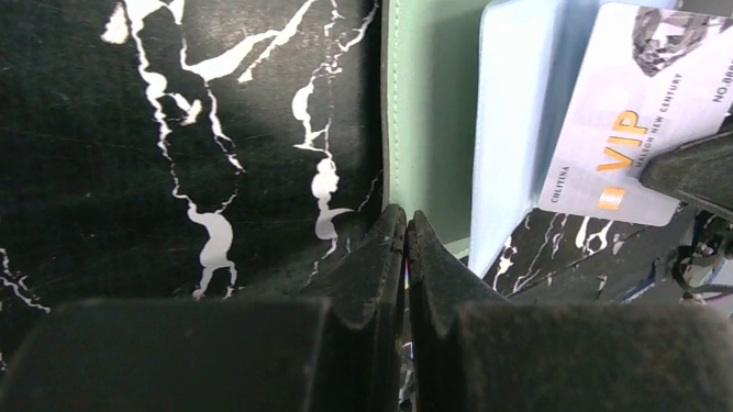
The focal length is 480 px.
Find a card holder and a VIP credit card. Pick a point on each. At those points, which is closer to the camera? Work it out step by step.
Card holder: pixel (435, 1), depth ≈ 13.2 cm
VIP credit card: pixel (668, 60), depth ≈ 15.7 cm
Compare the depths: 13.2 < 15.7
Answer: card holder
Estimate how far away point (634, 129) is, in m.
0.172
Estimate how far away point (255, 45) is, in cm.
11.2
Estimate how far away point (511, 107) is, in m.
0.156
